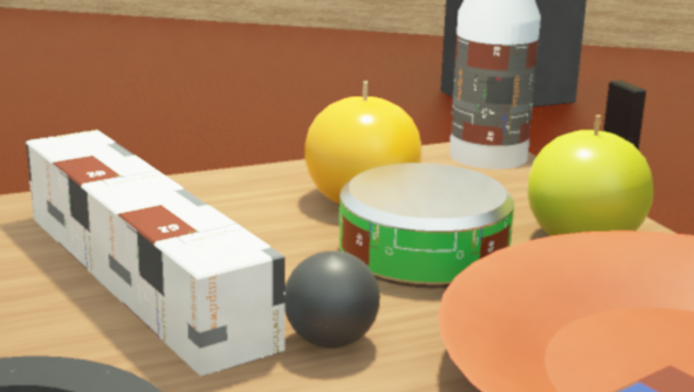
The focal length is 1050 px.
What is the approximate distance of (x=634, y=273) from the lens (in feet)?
1.574

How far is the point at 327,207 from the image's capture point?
0.580 m

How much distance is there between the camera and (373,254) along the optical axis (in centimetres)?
48.7

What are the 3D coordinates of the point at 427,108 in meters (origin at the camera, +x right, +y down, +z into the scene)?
(0.226, -0.244, 2.942)

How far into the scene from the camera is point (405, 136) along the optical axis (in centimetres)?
55.5

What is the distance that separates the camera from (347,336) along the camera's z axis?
418 millimetres

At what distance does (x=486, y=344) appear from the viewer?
0.408m

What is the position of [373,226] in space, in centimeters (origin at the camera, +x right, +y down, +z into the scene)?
(1.2, 1.4, 48.2)

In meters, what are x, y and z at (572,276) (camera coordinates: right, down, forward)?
(0.103, 0.036, 0.473)

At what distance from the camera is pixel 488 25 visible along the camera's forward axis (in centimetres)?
61.6

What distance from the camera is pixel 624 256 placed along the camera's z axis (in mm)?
486

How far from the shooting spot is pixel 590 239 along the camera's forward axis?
0.492m
